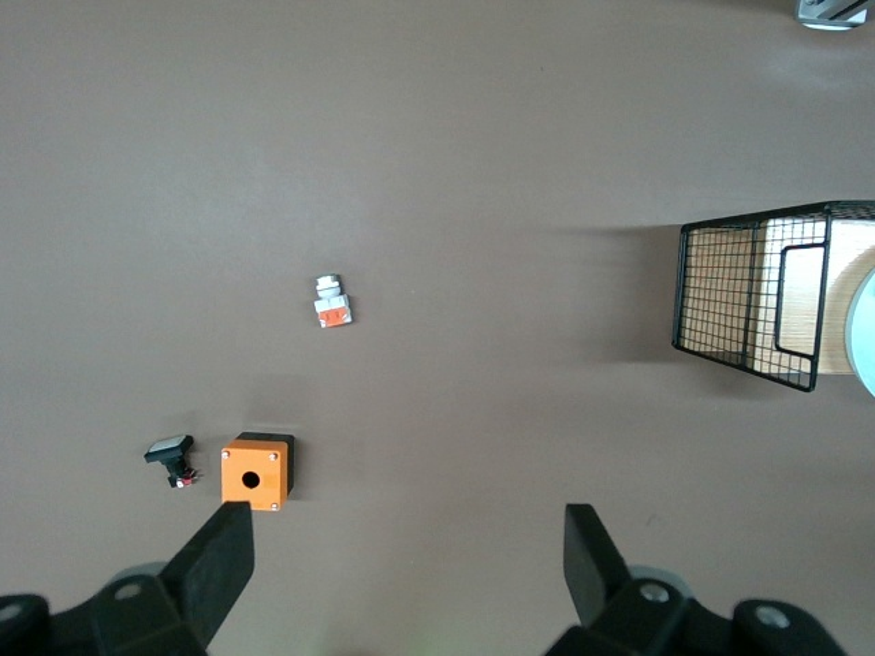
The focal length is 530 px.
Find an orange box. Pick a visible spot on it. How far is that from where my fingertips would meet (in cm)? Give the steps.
Where the fingertips would meet: at (408, 534), depth ~ 16.4 cm
Orange box: at (260, 458), depth ~ 63.7 cm
Forward = object depth - fingertip depth = 63.7 - 16.4 = 47.3 cm
Right of the fingertips ~ -20.8 cm
Down from the fingertips ~ 8.8 cm
Total distance = sqrt(forward**2 + right**2 + down**2) = sqrt(47.3**2 + (-20.8)**2 + 8.8**2) = 52.4 cm
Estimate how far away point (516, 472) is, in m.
0.705
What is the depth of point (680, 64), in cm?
63.9
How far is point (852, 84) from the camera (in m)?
0.643
